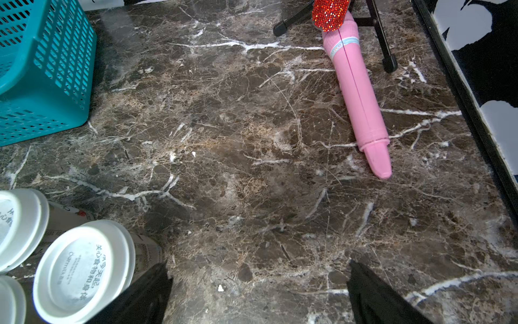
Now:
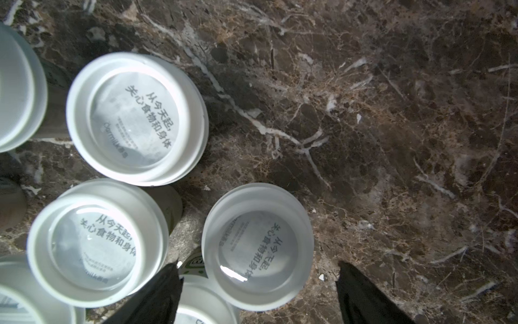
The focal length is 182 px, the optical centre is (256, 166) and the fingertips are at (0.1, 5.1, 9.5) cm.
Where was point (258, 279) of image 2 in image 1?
[91, 295]
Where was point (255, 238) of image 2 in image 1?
[87, 264]
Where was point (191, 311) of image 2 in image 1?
out of view
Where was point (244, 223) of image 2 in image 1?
[77, 257]
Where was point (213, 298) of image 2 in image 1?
out of view
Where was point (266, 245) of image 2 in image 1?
[97, 266]
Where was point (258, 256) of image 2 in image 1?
[90, 277]
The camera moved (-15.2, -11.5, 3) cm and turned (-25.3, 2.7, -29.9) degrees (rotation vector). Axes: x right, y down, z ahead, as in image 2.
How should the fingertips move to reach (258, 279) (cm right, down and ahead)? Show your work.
Same point in image 1: (91, 295)
Lens distortion: small
Without the rotation = (91, 295) rotated by (25.3, -2.7, 29.9) degrees = (70, 114)
Shift in x = 70 - 258 = -188 px
Pixels from centre = 70 - 256 = -186 px
Depth = (focal length · move right - pixels from centre · move ahead) / shift = (182 · (-15.2) - (-186) · 3) / (-188) = (-2766.4 - (-558)) / (-188) = -2208.4 / (-188) = 11.7 cm
Right of the camera ≈ 0.2 cm
Down from the camera ≈ 6.7 cm
From the fingertips = (right, down, depth) - fingertips = (0.2, 6.7, 11.7) - (0.1, 5.1, 9.5) = (0.1, 1.6, 2.2) cm
If I closed now, would that point be between the fingertips? no
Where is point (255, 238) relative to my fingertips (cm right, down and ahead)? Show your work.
Same point in image 1: (87, 264)
Lens distortion: small
Without the rotation = (87, 264) rotated by (25.3, -2.7, 29.9) degrees = (69, 84)
Shift in x = 69 - 255 = -186 px
Pixels from centre = 69 - 256 = -187 px
Depth = (focal length · move right - pixels from centre · move ahead) / shift = (182 · (-15.2) - (-187) · 3) / (-186) = (-2766.4 - (-561)) / (-186) = -2205.4 / (-186) = 11.9 cm
Right of the camera ≈ -0.1 cm
Down from the camera ≈ 4.4 cm
From the fingertips = (right, down, depth) - fingertips = (-0.1, 4.4, 11.9) - (0.1, 5.1, 9.5) = (-0.2, -0.7, 2.4) cm
If I closed now, would that point be between the fingertips? no
